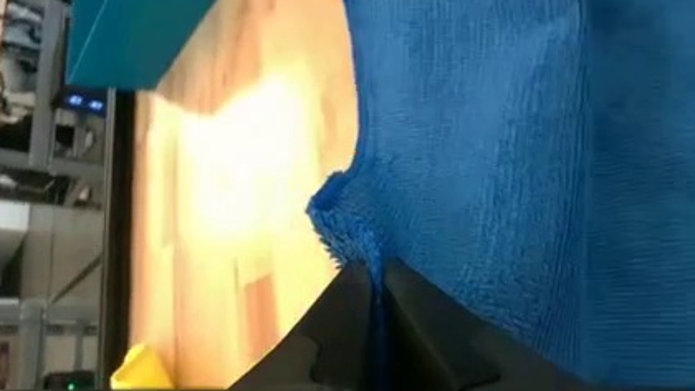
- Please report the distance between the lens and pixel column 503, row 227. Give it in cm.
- Seen from the camera, pixel column 503, row 227 lies at a depth of 11.9 centimetres.
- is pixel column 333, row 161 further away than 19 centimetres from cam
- yes
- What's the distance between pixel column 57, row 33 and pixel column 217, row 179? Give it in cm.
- Pixel column 57, row 33 and pixel column 217, row 179 are 360.8 centimetres apart.
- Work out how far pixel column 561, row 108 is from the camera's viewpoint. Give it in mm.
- Pixel column 561, row 108 sits 120 millimetres from the camera.
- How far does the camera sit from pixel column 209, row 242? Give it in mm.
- Relative to the camera, pixel column 209, row 242 sits at a depth of 329 millimetres.
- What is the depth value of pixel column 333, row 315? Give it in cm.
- The estimated depth of pixel column 333, row 315 from the camera is 7.8 centimetres.
